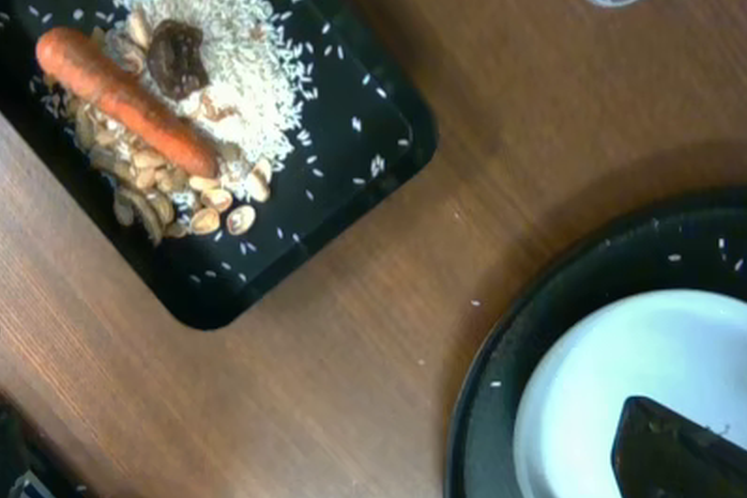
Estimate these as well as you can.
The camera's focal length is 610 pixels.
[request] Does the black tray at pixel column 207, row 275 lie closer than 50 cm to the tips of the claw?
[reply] yes
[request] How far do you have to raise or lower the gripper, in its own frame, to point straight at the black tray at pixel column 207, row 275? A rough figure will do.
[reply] down 13 cm
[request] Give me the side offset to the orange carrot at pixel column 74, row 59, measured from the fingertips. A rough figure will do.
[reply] left 14 cm
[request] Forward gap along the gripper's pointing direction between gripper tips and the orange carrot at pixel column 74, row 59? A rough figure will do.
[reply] 27 cm
